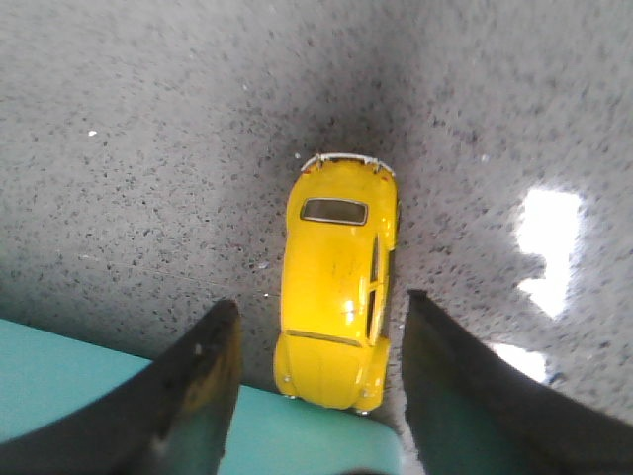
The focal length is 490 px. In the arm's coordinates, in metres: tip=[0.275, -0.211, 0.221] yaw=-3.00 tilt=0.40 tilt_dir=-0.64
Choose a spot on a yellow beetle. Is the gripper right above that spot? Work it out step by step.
Yellow beetle: at (341, 218)
Spot straight below the gripper: (355, 303)
Error right in the picture ≈ -0.007 m
Error up in the picture ≈ 0.028 m
Picture right, in the arm's axes = (cos(yaw), sin(yaw)) = (cos(-3.00), sin(-3.00)) = (-0.990, -0.141)
Picture up, in the arm's axes = (-sin(yaw), cos(yaw)) = (0.141, -0.990)
Move = error right * picture right + error up * picture up = -0.007 * (-0.990, -0.141) + 0.028 * (0.141, -0.990) = (0.011, -0.027) m
New position = tip + move = (0.275, -0.211) + (0.011, -0.027) = (0.286, -0.238) m
Distance to move = sqrt(0.011^2 + (-0.027)^2) = 0.029 m
Lined up (within 0.02 m)? 0.029 >= 0.02, so no
